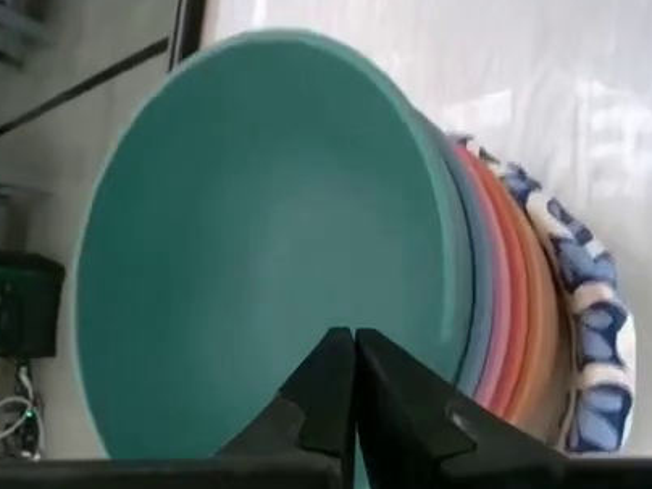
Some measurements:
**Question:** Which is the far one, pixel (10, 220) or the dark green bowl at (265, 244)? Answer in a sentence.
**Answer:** For pixel (10, 220) versus the dark green bowl at (265, 244), the deeper object is pixel (10, 220).

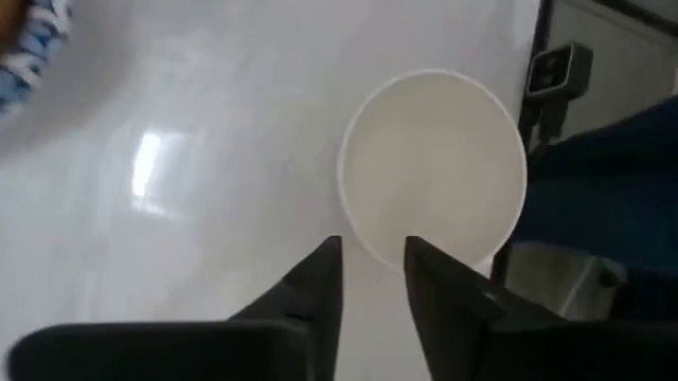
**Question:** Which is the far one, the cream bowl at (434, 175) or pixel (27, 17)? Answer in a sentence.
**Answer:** For the cream bowl at (434, 175) versus pixel (27, 17), the deeper object is the cream bowl at (434, 175).

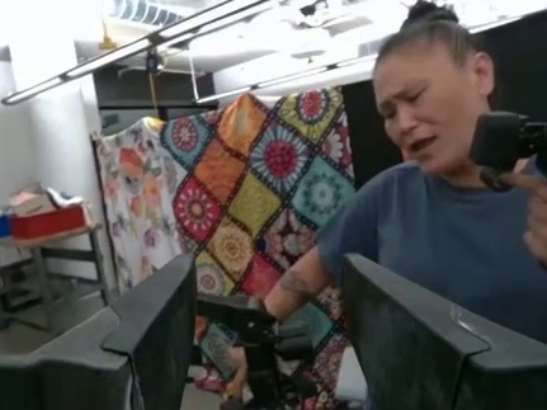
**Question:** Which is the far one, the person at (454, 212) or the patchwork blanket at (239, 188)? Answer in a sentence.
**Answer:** For the person at (454, 212) versus the patchwork blanket at (239, 188), the deeper object is the patchwork blanket.

